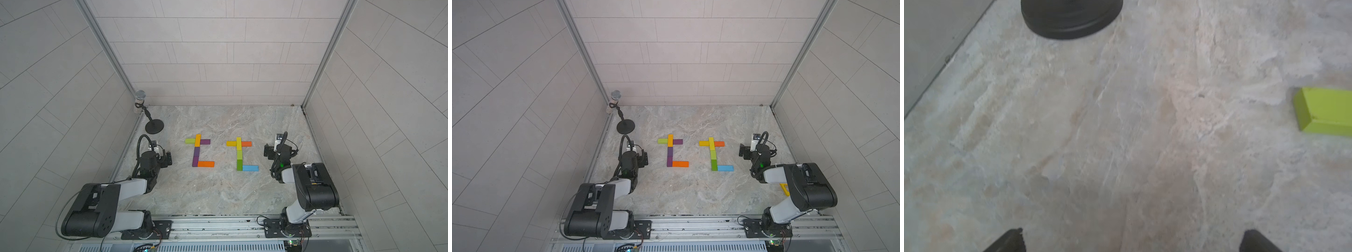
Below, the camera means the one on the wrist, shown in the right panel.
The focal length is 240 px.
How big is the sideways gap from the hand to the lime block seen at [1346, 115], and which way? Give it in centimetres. right: 14.2 centimetres
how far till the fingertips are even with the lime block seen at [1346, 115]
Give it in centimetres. 7.5 centimetres
